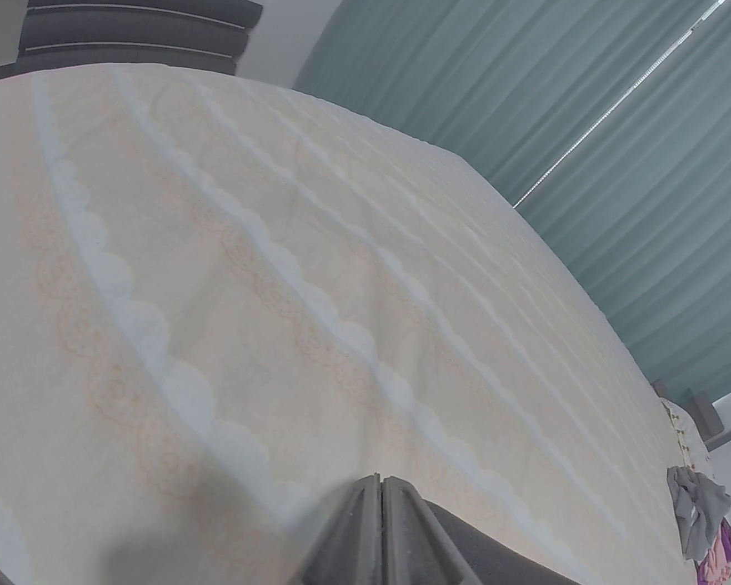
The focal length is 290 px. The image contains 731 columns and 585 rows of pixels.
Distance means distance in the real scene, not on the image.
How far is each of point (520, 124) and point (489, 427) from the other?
1.58m

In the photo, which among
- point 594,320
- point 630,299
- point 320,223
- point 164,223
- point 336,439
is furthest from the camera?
point 630,299

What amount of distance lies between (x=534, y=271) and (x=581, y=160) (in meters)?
1.10

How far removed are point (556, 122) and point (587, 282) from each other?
2.671ft

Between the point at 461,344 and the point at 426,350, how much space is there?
1.63 inches

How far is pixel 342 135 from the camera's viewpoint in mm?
389

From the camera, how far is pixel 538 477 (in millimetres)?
152

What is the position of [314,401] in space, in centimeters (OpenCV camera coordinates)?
(-2.1, 4.4, 11.3)

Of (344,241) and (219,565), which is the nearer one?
(219,565)

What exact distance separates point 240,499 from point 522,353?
26.2 cm

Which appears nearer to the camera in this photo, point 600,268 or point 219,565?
point 219,565

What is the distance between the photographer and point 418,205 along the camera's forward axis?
35.1 centimetres

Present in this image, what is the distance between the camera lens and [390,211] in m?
0.29

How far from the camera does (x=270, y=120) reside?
29.1 centimetres

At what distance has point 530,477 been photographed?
0.15 m

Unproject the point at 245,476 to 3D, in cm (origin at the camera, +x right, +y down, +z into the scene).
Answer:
(-4.1, 5.9, 8.0)

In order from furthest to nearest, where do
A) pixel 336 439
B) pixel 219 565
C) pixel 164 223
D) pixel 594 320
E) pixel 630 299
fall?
pixel 630 299 → pixel 594 320 → pixel 164 223 → pixel 336 439 → pixel 219 565

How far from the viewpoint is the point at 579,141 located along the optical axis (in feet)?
3.64

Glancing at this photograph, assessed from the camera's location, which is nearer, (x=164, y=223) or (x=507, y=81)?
(x=164, y=223)

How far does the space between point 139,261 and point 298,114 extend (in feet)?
1.09

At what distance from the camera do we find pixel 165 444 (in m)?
0.07

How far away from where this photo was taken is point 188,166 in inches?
6.66

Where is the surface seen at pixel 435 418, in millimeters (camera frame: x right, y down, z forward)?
(37, 66, 141)
